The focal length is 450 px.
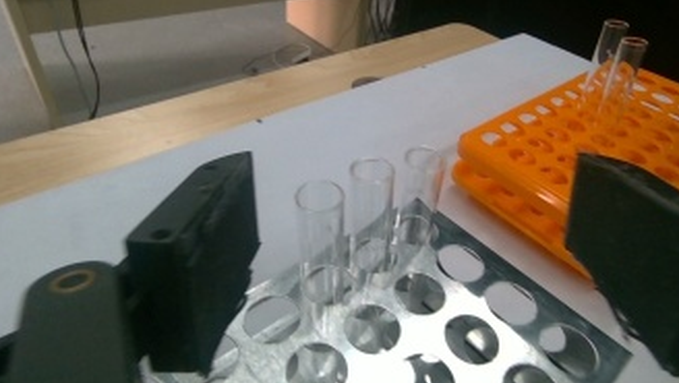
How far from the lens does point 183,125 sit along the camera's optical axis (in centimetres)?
39.4

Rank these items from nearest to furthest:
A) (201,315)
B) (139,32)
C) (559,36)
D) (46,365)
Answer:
(46,365), (201,315), (559,36), (139,32)

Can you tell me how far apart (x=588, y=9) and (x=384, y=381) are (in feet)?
3.989

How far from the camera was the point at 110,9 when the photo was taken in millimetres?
1318

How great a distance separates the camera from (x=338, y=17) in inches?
74.83

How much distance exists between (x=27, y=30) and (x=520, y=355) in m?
1.497

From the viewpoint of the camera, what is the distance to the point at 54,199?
28.9 cm

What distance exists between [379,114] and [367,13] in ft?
5.028

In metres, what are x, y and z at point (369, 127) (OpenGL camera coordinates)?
(0.026, 0.054, -0.375)

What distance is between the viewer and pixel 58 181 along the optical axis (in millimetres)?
329

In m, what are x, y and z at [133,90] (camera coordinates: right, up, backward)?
(-0.758, 0.376, -1.689)

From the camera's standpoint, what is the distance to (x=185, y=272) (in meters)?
0.065

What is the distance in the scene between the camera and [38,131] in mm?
1476

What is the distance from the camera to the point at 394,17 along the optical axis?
4.796 feet

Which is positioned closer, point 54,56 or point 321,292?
point 321,292

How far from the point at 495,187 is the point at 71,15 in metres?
1.374

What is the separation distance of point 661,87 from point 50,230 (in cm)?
46.8

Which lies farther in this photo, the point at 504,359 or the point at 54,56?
the point at 54,56

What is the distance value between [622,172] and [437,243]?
0.346ft

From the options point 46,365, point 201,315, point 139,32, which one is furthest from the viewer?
point 139,32

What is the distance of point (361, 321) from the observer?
15.2cm

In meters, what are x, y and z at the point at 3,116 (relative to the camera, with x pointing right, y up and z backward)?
(-1.102, 0.246, -1.524)

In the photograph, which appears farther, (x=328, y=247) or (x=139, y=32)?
(x=139, y=32)
